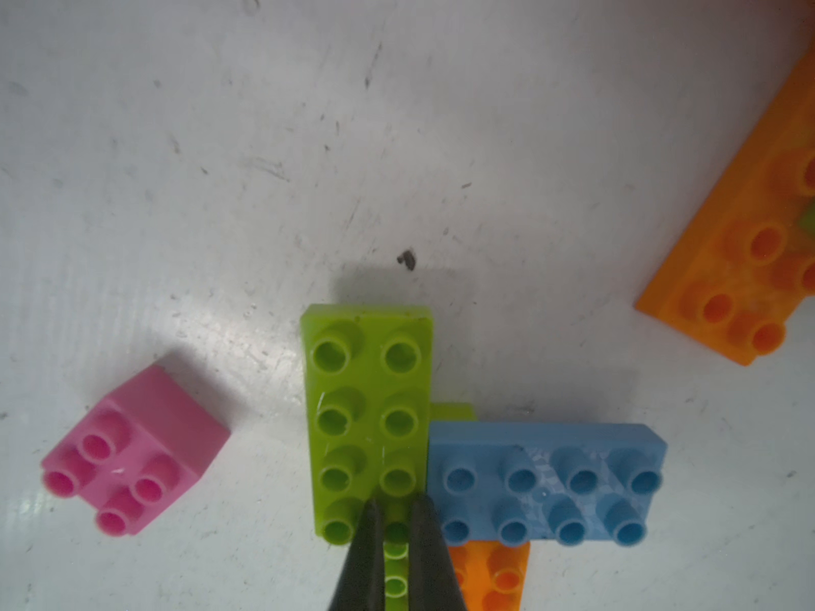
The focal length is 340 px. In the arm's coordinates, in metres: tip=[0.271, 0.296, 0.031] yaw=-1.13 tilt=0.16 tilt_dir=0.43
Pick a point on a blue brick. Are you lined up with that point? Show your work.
Blue brick: at (545, 481)
Going straight down, the gripper lands at: (378, 510)
Offset right in the image ~ 0.044 m
Offset up in the image ~ 0.010 m
Image right, in the arm's axes = (cos(yaw), sin(yaw)) = (cos(-1.13), sin(-1.13)) = (0.427, -0.904)
Image up, in the arm's axes = (-sin(yaw), cos(yaw)) = (0.904, 0.427)
Move = offset right * image right + offset up * image up = 0.044 * (0.427, -0.904) + 0.010 * (0.904, 0.427) = (0.028, -0.036) m
Goal = tip + move = (0.271, 0.296) + (0.028, -0.036) = (0.299, 0.260) m
Distance to move = sqrt(0.028**2 + (-0.036)**2) = 0.046 m
Lined up (within 0.02 m)? 0.046 >= 0.02, so no
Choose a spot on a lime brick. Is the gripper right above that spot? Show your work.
Lime brick: at (367, 417)
Going straight down, the gripper lands at: (378, 510)
Offset right in the image ~ -0.003 m
Offset up in the image ~ 0.029 m
Image right, in the arm's axes = (cos(yaw), sin(yaw)) = (cos(-1.13), sin(-1.13)) = (0.427, -0.904)
Image up, in the arm's axes = (-sin(yaw), cos(yaw)) = (0.904, 0.427)
Move = offset right * image right + offset up * image up = -0.003 * (0.427, -0.904) + 0.029 * (0.904, 0.427) = (0.025, 0.015) m
Goal = tip + move = (0.271, 0.296) + (0.025, 0.015) = (0.296, 0.311) m
Distance to move = sqrt(0.025**2 + 0.015**2) = 0.029 m
Lined up (within 0.02 m)? 0.029 >= 0.02, so no
